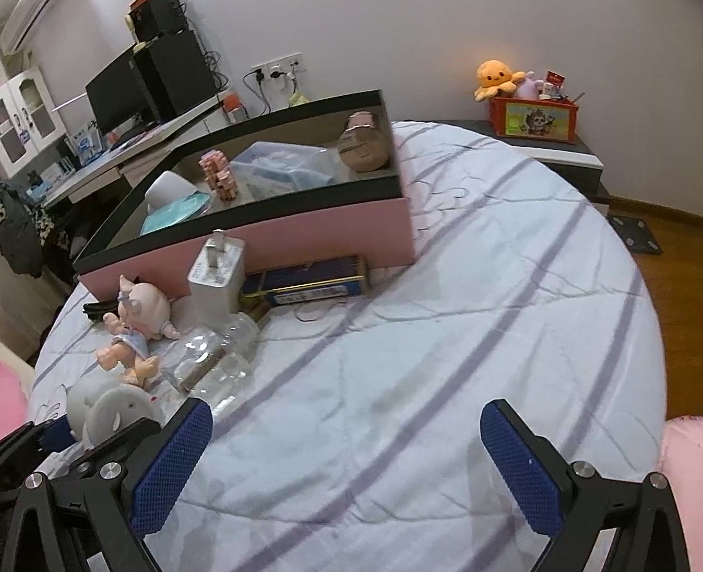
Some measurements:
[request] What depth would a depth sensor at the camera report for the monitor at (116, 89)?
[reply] The depth is 106.6 centimeters.
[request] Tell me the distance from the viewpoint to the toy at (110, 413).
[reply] Roughly 11.0 centimeters.
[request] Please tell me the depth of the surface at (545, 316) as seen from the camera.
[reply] 14.4 centimeters or so.
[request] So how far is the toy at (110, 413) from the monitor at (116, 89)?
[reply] Around 178.8 centimeters.
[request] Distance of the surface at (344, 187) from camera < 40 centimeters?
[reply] Yes.
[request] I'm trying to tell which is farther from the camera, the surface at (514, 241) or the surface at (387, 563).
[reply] The surface at (514, 241), it's more distant.
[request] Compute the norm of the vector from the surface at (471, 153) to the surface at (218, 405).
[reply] They're about 29.2 centimeters apart.
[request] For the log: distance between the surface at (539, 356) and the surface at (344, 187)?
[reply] It comes to 12.7 centimeters.
